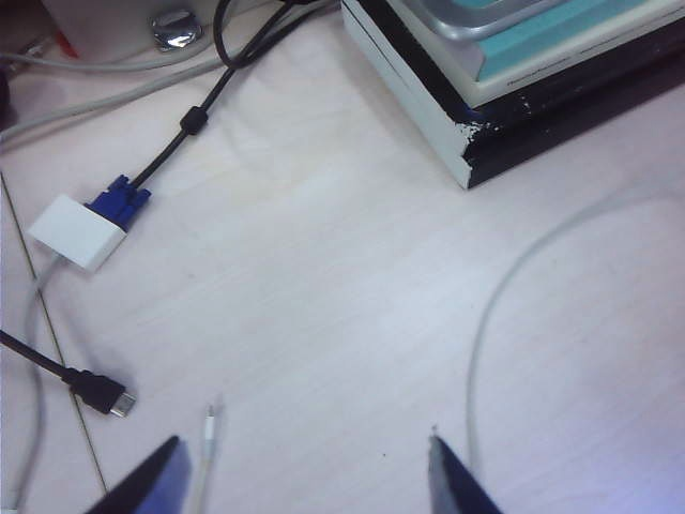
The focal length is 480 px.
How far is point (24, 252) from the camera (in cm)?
37.1
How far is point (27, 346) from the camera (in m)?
0.312
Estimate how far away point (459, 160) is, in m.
0.375
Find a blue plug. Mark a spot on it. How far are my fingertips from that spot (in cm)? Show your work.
Where the fingertips would meet: pixel (304, 453), depth ≈ 9.5 cm
Blue plug: pixel (120, 202), depth ≈ 37.3 cm
Ahead = object depth - fingertip depth = 37.3 - 9.5 = 27.8 cm
Right of the fingertips ≈ -16.7 cm
Down from the fingertips ≈ -8.0 cm
Straight-line distance = sqrt(ahead^2 + right^2 + down^2) = sqrt(27.8^2 + (-16.7)^2 + (-8.0)^2) = 33.4 cm
